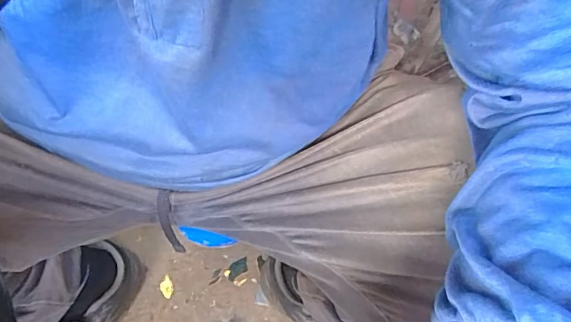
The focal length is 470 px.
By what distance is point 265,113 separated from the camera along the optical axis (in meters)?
0.341

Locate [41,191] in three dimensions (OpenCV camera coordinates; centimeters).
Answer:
(-20.3, 2.6, 38.3)

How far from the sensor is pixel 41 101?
334mm

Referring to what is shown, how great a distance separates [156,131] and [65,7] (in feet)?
0.319

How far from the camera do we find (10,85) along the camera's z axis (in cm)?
34.4

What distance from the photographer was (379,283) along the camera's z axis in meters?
0.358

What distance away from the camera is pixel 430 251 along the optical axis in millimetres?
325

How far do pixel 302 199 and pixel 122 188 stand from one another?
0.158 metres

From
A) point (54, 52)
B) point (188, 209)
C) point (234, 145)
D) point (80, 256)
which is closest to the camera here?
point (54, 52)

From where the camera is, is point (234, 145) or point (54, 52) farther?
point (234, 145)

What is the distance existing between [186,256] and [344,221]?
1.568ft

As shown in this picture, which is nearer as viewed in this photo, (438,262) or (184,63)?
(184,63)

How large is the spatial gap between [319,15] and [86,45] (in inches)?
5.76

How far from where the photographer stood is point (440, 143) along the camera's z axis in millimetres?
360

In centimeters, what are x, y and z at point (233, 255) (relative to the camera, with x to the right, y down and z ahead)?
(-8.9, 16.1, 78.3)

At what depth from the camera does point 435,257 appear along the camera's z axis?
0.320 metres

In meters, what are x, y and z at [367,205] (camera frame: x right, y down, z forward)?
(0.064, 0.035, 0.367)

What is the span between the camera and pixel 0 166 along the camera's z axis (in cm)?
36.5

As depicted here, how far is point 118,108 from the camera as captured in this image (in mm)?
329

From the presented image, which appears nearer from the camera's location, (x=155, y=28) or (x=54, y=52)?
(x=155, y=28)

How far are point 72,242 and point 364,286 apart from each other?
0.992ft

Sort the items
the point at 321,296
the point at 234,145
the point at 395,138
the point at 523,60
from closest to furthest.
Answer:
the point at 523,60, the point at 234,145, the point at 395,138, the point at 321,296

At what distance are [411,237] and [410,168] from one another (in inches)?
2.10
